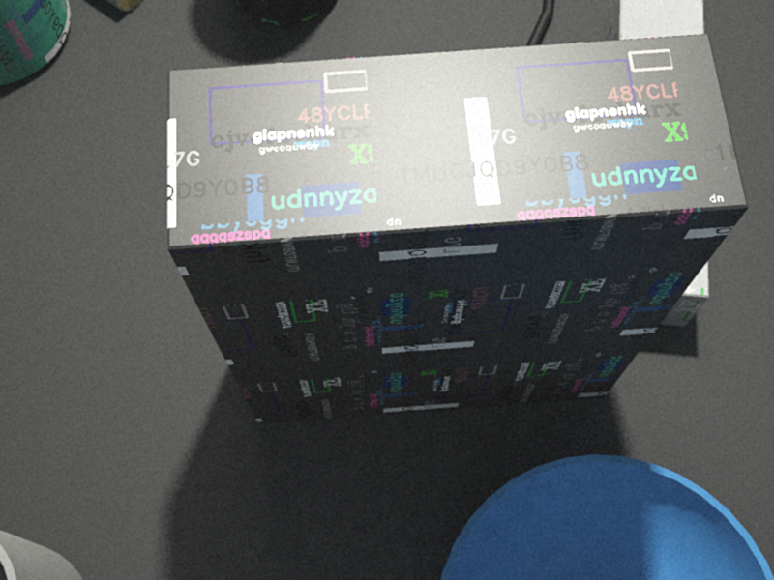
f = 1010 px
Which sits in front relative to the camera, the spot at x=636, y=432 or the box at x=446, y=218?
box at x=446, y=218

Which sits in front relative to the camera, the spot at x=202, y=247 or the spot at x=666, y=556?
spot at x=202, y=247

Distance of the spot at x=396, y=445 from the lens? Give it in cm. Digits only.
48.2

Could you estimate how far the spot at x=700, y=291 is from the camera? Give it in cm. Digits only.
46.4

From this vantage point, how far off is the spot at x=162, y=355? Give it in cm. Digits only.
49.9

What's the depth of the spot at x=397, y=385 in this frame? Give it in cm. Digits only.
43.9

